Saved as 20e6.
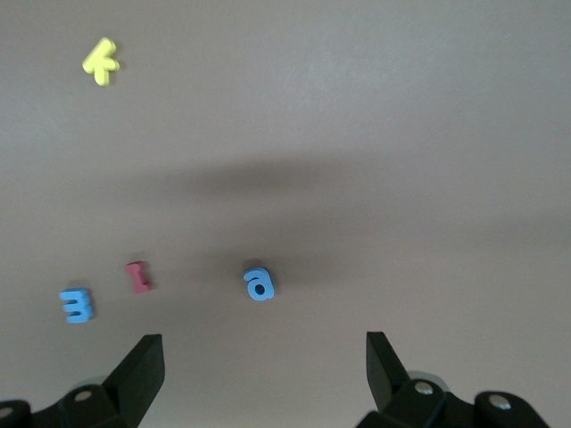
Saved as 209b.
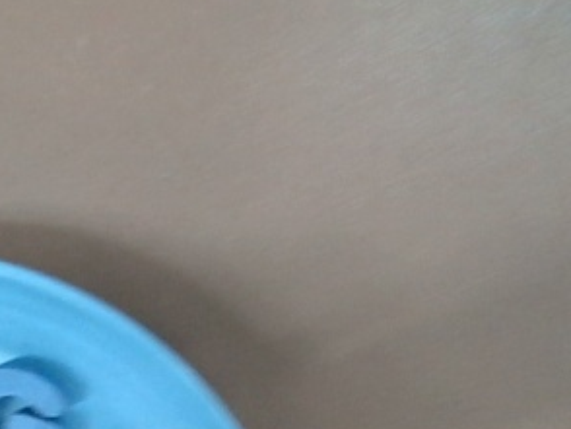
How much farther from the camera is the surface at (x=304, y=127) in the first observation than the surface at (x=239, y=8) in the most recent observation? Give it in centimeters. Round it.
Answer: 10
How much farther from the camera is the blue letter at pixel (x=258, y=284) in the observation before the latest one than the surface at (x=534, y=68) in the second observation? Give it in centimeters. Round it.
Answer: 13
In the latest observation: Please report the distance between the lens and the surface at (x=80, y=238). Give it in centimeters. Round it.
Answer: 21
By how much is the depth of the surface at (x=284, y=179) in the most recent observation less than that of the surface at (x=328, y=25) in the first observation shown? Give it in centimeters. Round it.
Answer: 8
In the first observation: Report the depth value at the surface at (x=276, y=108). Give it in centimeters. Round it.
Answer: 30
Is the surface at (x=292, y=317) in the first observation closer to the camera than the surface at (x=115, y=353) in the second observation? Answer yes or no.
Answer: no
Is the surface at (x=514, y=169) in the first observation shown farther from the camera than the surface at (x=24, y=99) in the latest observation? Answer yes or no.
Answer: yes
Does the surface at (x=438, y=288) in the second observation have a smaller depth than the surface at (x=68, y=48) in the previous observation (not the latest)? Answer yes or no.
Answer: yes
